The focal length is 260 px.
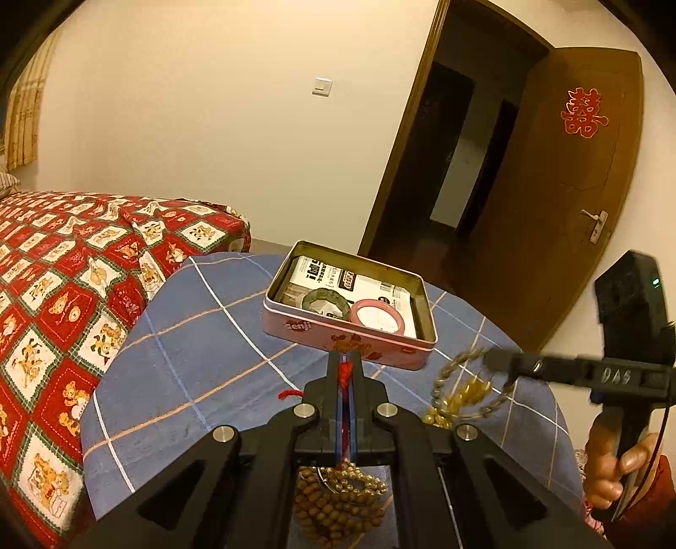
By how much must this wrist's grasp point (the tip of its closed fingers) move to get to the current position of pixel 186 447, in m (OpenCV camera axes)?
(-0.123, 0.090, 0.022)

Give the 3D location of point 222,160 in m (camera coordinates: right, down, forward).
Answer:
(-0.660, -0.730, 1.211)

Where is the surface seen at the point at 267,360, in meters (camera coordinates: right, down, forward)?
(-0.076, 0.072, 0.256)

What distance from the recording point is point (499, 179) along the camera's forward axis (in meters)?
1.426

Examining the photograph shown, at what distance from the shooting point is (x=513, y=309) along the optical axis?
1185 mm

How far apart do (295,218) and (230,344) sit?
1.289 metres

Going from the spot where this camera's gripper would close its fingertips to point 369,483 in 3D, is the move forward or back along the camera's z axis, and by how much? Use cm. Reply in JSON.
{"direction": "forward", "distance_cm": 2.7}

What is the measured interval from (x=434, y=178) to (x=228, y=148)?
244.9 cm

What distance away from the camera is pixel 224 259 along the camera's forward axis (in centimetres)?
36.8

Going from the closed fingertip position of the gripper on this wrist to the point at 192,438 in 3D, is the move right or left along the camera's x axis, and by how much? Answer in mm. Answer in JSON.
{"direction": "left", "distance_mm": 120}

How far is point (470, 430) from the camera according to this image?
6.5 centimetres

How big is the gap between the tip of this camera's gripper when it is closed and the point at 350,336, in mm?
144

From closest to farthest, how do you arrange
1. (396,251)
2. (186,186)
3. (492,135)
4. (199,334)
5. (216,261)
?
(199,334) → (216,261) → (186,186) → (396,251) → (492,135)

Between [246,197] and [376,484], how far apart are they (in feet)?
4.882

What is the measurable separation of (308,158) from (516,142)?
4.476 feet

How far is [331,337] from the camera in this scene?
0.278 m

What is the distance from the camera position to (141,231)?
0.361 metres

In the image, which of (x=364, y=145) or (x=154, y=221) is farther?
(x=364, y=145)

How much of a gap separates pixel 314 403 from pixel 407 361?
22.5cm

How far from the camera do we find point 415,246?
2.441 m

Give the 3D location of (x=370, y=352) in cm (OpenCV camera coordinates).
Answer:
(3.3, 6.9, 28.6)

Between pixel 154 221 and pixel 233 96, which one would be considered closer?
pixel 154 221

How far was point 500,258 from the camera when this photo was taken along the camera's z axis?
136.4 centimetres

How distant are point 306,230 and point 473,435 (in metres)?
1.505

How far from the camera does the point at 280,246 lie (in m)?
1.543

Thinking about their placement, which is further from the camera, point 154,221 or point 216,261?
point 154,221

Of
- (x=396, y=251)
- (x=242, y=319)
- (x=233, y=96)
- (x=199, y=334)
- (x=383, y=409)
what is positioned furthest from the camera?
(x=396, y=251)
